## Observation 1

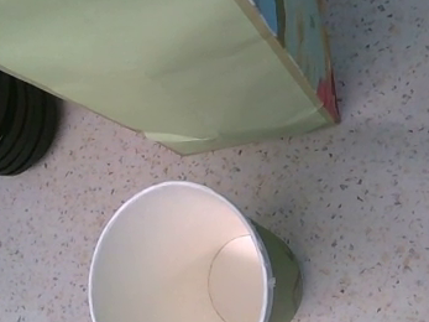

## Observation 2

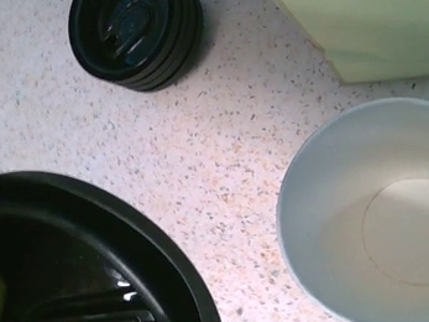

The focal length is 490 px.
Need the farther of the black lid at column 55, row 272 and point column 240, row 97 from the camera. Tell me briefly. It's point column 240, row 97.
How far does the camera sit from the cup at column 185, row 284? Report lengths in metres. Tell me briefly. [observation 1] Roughly 0.285 m.
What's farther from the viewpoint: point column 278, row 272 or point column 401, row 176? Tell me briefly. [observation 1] Farther: point column 401, row 176
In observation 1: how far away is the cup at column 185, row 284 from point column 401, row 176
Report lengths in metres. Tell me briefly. Just about 0.140 m.
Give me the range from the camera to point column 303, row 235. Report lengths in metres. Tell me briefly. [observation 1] Its depth is about 0.295 m.
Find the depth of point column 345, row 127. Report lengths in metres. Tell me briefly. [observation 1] Depth: 0.299 m.
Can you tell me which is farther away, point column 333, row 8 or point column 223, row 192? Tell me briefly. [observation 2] Probably point column 223, row 192.
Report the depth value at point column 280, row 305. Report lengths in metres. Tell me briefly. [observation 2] Close to 0.304 m.
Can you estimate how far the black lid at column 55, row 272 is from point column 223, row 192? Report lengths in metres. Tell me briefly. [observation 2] Close to 0.236 m.
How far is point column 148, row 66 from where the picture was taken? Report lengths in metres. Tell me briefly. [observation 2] Roughly 0.326 m from the viewpoint.
